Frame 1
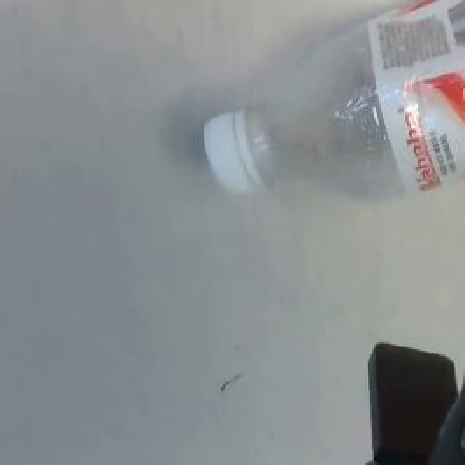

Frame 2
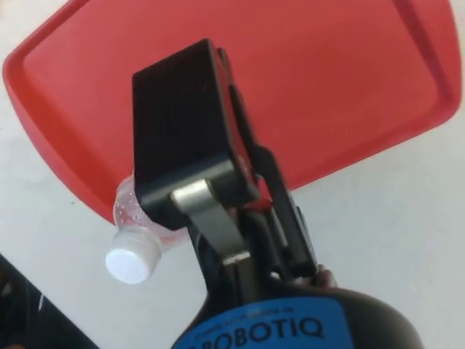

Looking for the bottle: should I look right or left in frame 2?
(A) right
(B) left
B
